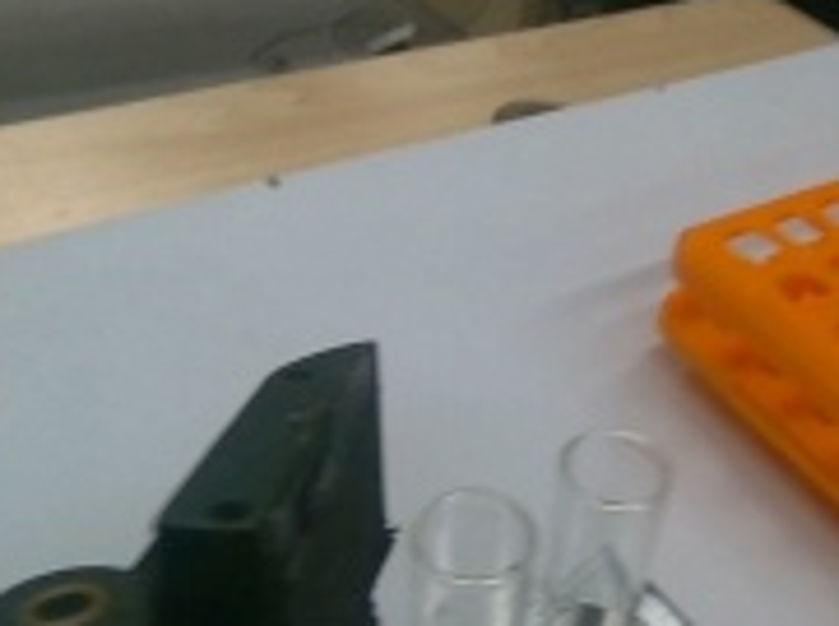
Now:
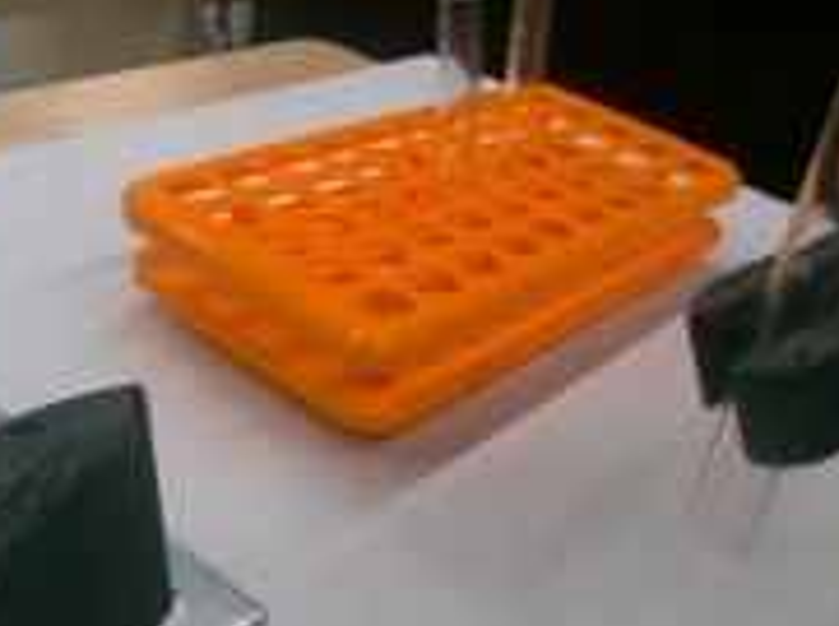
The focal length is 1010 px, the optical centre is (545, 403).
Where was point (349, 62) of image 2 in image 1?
[807, 32]
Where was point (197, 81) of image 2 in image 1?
[645, 40]
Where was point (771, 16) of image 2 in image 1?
out of view
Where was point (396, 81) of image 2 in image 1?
out of view
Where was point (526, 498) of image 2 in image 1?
out of view
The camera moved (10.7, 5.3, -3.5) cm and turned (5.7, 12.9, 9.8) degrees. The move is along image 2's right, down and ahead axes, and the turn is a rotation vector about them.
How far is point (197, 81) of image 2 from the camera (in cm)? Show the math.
In image 1: (645, 40)
Lens distortion: small
Without the rotation = (645, 40) rotated by (-5.7, -12.9, -9.8) degrees = (364, 155)
Shift in x = 364 - 197 = 167 px
Pixels from centre = 364 - 545 = -181 px
Depth = (focal length * move right - pixels from centre * move ahead) / shift = (1010 * 10.7 - (-181) * (-3.5)) / 167 = (10807 - 633.5) / 167 = 10173.5 / 167 = 60.9 cm
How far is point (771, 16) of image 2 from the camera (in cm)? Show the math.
In image 1: out of view, so can't triangulate
Depth by eye: about 111.4 cm
